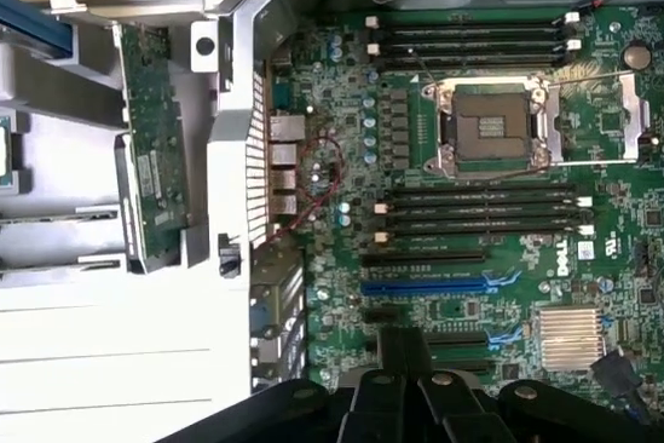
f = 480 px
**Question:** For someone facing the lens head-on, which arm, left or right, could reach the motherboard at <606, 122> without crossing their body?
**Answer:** left

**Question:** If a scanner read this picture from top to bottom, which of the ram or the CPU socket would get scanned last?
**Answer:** the CPU socket

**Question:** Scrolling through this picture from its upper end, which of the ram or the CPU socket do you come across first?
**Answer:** the ram

